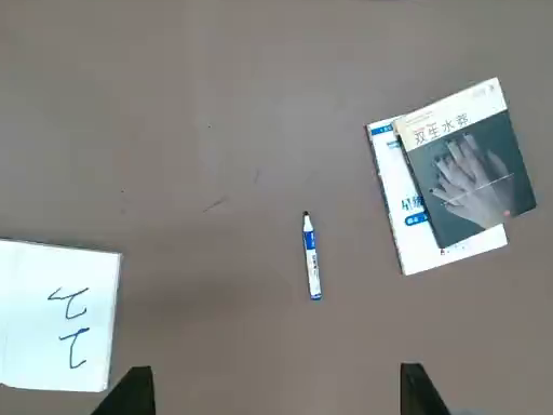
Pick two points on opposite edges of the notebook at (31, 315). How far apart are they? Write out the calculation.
True span: about 20.8 cm
Endpoints: (24, 387), (39, 245)
Span in pixels = sqrt((39 - 24)^2 + (387 - 245)^2) = 143 px
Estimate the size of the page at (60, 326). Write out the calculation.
True span: about 20.9 cm
Endpoints: (54, 389), (68, 248)
Span in pixels = sqrt((68 - 54)^2 + (389 - 248)^2) = 142 px
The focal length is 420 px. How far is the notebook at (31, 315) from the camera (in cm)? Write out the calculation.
Depth = focal length * true span / span in pixels = 420 * 20.8 / 143 = 61.1 cm
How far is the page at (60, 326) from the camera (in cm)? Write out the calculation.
Depth = focal length * true span / span in pixels = 420 * 20.9 / 142 = 61.8 cm
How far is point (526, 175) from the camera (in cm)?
63.4
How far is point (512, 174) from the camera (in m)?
0.631
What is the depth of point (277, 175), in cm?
62.0
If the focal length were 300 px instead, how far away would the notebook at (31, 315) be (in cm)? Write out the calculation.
Depth = focal length * true span / span in pixels = 300 * 20.8 / 143 = 43.6 cm
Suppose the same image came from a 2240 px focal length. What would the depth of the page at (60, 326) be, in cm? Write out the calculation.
Depth = focal length * true span / span in pixels = 2240 * 20.9 / 142 = 329.7 cm
